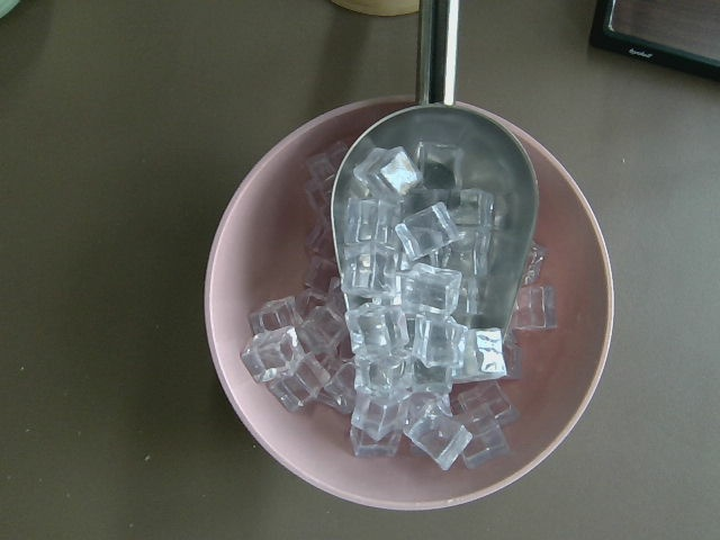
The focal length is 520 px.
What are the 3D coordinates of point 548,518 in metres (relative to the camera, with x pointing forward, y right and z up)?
(0.346, 0.125, -0.166)

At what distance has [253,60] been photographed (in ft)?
1.145

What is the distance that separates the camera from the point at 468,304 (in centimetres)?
26.3

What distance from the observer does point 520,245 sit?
0.254m

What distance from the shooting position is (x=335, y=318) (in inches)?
11.38

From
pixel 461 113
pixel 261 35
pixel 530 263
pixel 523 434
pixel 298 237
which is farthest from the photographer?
pixel 261 35

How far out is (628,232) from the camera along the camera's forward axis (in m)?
0.359

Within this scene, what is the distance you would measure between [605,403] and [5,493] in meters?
0.394

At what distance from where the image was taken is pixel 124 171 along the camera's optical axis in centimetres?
34.0

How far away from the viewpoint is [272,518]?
0.335 meters

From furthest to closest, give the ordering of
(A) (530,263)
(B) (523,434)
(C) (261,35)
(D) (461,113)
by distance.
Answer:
(C) (261,35) → (A) (530,263) → (B) (523,434) → (D) (461,113)

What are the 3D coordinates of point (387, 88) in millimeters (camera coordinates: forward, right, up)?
(354, 18, 123)

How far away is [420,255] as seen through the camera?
25.6 centimetres

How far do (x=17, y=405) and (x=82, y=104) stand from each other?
0.198 meters

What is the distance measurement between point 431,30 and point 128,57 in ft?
0.719

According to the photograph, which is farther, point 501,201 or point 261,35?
point 261,35

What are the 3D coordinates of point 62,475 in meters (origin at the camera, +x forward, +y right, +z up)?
(0.328, -0.189, -0.131)

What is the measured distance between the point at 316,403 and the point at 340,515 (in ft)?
0.291

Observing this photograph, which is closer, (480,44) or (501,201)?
(501,201)

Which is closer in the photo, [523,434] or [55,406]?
[523,434]

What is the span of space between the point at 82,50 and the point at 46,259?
0.459 feet

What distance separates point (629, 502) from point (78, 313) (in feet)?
1.263

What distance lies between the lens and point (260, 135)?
347mm
